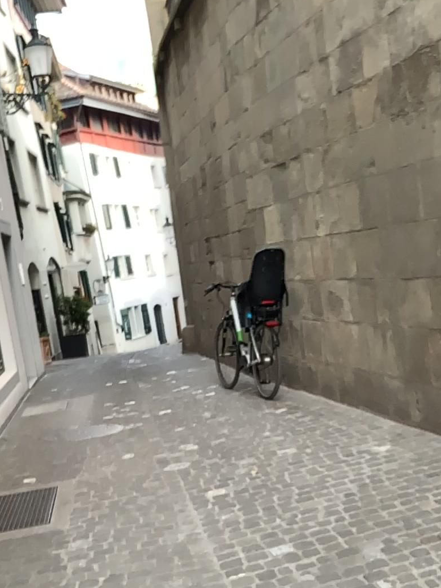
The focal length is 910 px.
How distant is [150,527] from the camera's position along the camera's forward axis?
4.88 meters

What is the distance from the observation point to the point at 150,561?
432 centimetres

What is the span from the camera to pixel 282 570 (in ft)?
12.9

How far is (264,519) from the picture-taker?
4.68m

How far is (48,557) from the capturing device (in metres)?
4.60
